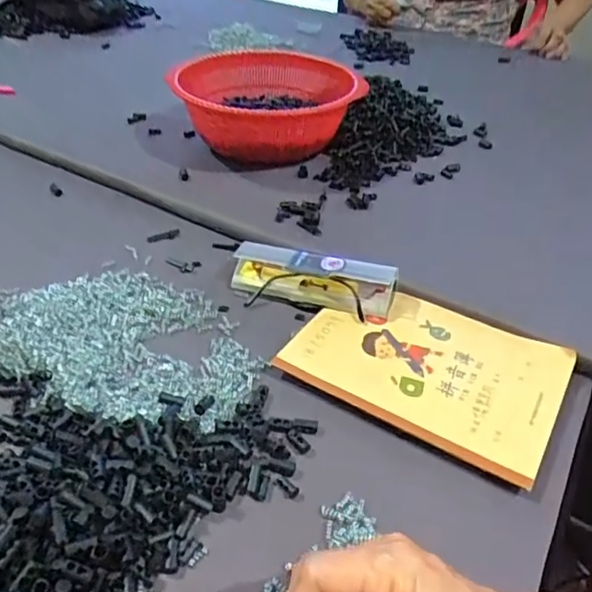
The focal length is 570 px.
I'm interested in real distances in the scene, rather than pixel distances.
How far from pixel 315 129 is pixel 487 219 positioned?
27.5 centimetres

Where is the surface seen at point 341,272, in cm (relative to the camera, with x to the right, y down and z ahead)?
(4.1, -2.2, 51.2)

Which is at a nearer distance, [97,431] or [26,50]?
[97,431]

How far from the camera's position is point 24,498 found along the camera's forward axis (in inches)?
13.80

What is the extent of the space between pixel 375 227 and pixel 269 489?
0.38 meters

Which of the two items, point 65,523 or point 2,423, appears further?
point 2,423

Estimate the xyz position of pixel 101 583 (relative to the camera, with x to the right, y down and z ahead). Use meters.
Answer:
(-0.111, 0.163, 0.322)

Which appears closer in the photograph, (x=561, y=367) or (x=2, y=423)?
(x=2, y=423)

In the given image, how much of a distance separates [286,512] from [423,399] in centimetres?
13.9

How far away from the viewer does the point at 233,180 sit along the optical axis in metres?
0.68

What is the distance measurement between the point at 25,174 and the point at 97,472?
1.622ft

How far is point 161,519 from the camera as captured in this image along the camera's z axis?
350 mm

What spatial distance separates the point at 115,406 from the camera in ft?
1.40

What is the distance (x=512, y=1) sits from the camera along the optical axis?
134.5cm

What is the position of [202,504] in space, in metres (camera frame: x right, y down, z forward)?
(-0.060, 0.134, 0.364)

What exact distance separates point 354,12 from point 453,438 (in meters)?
1.36

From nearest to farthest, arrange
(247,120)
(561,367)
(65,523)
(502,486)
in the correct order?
1. (65,523)
2. (502,486)
3. (561,367)
4. (247,120)

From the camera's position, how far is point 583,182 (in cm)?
89.6

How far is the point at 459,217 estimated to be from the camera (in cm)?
74.4

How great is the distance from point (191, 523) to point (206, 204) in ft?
1.29

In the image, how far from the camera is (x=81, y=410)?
16.56 inches

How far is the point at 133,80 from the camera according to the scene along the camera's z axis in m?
1.21

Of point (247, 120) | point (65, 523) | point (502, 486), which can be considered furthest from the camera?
point (247, 120)
